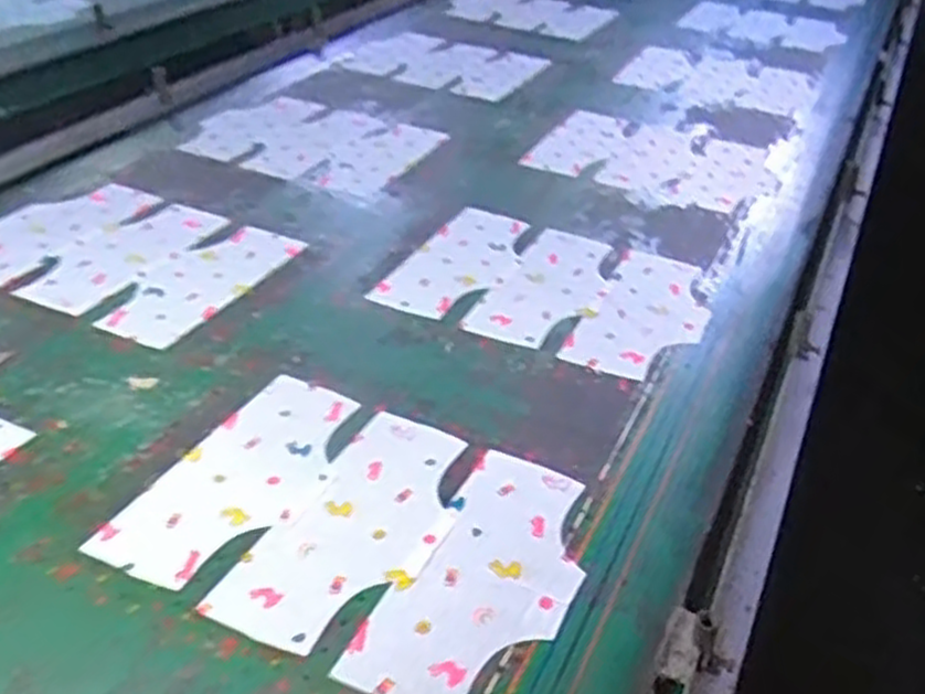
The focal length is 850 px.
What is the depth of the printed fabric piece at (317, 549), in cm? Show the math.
Edge pixels: (451, 435), (257, 642)
True span ≈ 28.3 cm
Span in the image = √((451 − 257)² + (642 − 435)²) = 284 px
Distance from the camera = focal length × true span / span in the image = 850 × 28.3 / 284 = 84.7 cm
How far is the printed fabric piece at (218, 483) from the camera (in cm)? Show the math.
Edge pixels: (131, 575), (343, 395)
True span ≈ 29.2 cm
Span in the image = √((343 − 131)² + (575 − 395)²) = 278 px
Distance from the camera = focal length × true span / span in the image = 850 × 29.2 / 278 = 89.3 cm
